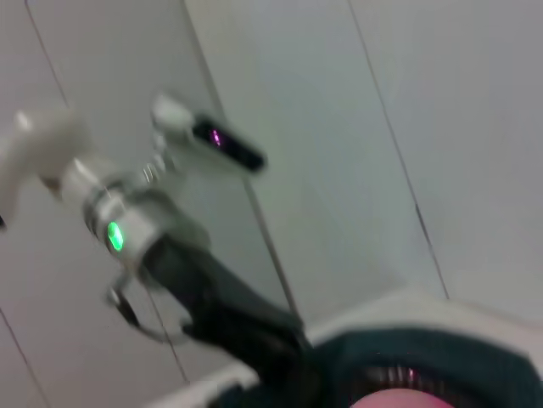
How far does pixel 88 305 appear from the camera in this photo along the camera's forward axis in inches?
56.87

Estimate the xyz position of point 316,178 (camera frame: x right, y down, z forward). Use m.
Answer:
(0.069, -0.049, 0.920)

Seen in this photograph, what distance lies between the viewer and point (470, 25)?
47.7cm

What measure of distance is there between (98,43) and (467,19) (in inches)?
45.17

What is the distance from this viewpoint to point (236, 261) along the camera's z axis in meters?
1.456

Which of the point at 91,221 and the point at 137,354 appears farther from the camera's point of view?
the point at 137,354

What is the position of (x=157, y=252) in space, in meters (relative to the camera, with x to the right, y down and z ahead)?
(-0.089, 0.035, 0.382)

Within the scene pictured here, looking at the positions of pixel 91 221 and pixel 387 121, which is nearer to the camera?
pixel 91 221

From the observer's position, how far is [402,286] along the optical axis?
0.792m

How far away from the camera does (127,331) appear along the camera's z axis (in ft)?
4.822

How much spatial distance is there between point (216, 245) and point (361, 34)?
0.914 m

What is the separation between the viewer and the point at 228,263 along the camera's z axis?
57.20 inches

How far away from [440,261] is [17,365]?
1.240 metres

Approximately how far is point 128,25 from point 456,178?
1109 mm

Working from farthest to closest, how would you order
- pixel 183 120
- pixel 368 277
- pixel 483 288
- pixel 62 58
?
pixel 62 58
pixel 368 277
pixel 483 288
pixel 183 120

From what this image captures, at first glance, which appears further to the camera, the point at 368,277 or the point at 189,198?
the point at 189,198

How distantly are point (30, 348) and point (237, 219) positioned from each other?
664mm

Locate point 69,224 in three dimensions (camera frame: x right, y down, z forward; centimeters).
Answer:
(-56.7, 5.2, 141.6)

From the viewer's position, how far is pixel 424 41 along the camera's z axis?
1.763 feet

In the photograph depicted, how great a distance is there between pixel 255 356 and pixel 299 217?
2.385ft

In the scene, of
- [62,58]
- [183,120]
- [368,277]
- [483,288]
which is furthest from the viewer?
[62,58]

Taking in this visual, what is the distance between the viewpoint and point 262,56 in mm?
929

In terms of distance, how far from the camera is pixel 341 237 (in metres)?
0.922
